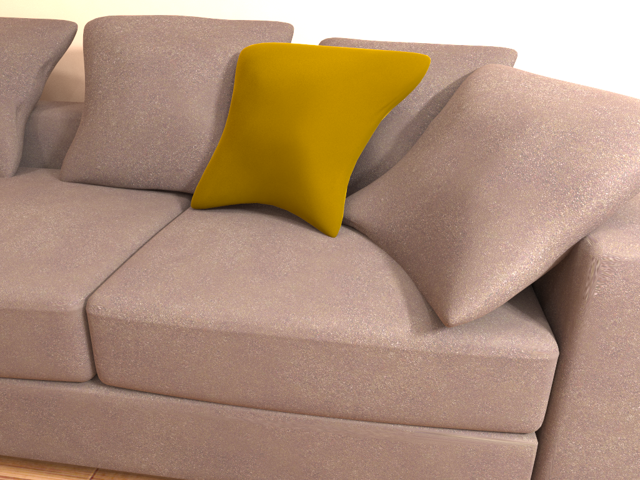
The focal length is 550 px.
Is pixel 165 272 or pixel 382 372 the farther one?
pixel 165 272

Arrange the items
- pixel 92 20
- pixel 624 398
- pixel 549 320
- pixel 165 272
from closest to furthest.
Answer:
pixel 624 398
pixel 549 320
pixel 165 272
pixel 92 20

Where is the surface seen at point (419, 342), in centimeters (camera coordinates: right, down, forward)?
(20, 21, 113)

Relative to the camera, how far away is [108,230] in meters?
1.54

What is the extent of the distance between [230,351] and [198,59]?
1049 mm

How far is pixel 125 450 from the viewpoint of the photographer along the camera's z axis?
137 cm

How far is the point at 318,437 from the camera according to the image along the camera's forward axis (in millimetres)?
1266

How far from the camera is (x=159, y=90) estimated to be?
1789mm

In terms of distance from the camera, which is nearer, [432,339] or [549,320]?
[432,339]

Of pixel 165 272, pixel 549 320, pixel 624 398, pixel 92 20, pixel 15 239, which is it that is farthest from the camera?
pixel 92 20

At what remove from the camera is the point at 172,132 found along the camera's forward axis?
1.78 m

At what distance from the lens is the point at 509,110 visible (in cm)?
126

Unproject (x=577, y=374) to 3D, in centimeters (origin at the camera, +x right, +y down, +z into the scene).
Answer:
(52, 27, 111)

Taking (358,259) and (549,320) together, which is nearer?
(549,320)

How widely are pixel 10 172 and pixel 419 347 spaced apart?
5.45ft

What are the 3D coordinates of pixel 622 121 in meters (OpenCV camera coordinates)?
(0.59, -0.23, 1.09)

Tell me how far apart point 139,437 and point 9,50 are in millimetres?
1553

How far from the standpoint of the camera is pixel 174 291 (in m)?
1.24

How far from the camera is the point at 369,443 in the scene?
49.2 inches

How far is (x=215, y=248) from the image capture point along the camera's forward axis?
4.70 feet

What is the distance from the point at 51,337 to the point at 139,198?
66cm

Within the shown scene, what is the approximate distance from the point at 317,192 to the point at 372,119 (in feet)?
0.82

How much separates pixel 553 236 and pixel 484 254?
133 mm
